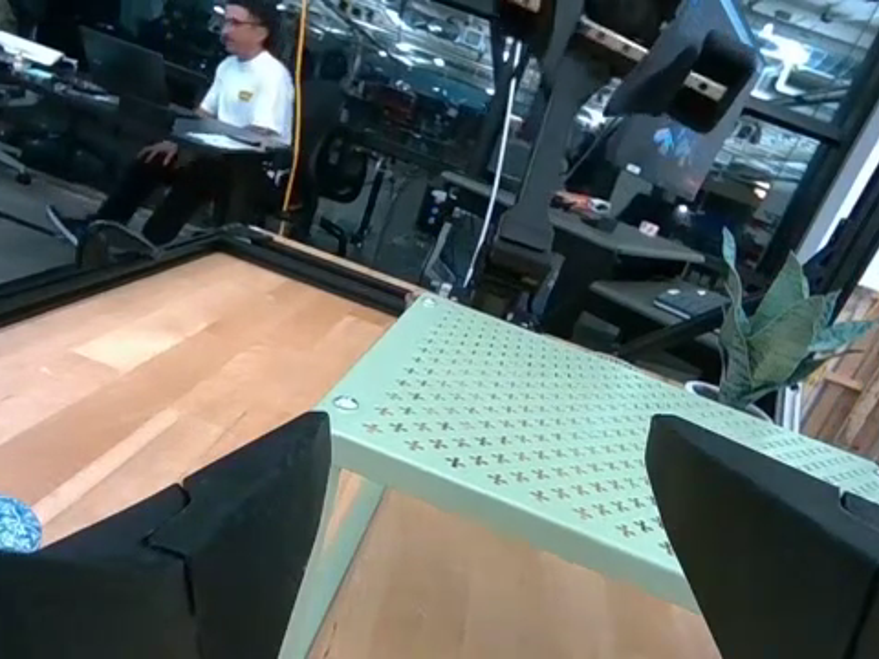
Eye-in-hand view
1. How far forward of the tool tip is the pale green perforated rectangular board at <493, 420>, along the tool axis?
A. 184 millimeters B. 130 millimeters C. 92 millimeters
B
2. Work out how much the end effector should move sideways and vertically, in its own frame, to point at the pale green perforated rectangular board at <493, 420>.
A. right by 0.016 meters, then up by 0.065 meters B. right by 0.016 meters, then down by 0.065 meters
B
